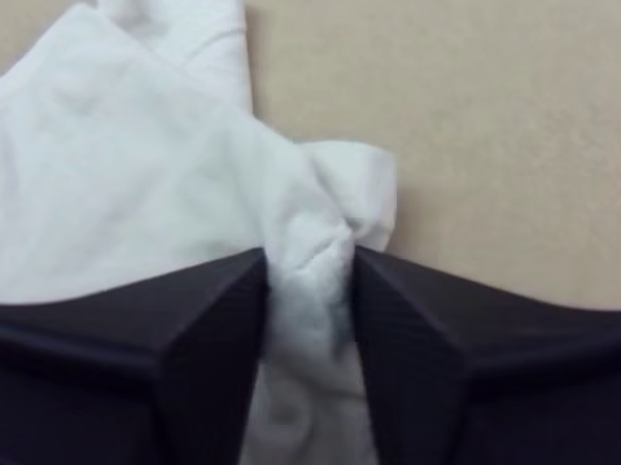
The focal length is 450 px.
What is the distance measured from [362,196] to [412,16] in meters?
0.103

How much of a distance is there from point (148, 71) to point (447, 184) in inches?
4.26

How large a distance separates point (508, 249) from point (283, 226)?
72 millimetres

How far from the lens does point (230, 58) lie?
0.151m

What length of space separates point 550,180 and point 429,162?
4.3 cm

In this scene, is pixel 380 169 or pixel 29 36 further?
pixel 29 36

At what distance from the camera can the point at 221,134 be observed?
0.127m

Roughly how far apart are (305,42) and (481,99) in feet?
0.244

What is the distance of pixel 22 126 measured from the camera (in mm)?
144

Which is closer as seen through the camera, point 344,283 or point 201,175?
point 344,283

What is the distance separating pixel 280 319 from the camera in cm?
10.4

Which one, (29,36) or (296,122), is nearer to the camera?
(296,122)

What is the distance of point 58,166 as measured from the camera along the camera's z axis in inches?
5.38

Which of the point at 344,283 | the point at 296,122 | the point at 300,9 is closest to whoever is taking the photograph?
the point at 344,283

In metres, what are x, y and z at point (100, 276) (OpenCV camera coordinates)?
(-0.062, 0.015, 0.123)

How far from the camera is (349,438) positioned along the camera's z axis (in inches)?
4.30

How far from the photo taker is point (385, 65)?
0.525ft

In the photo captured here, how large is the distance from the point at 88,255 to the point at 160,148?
1.63 inches

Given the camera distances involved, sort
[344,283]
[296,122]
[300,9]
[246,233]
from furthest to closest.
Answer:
[300,9], [296,122], [246,233], [344,283]

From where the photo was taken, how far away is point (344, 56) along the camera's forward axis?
0.164 m

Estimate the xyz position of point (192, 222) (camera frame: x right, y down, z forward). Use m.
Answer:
(-0.034, -0.002, 0.126)

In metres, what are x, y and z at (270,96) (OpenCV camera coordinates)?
(-0.015, -0.050, 0.159)

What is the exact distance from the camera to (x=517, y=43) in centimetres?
15.8
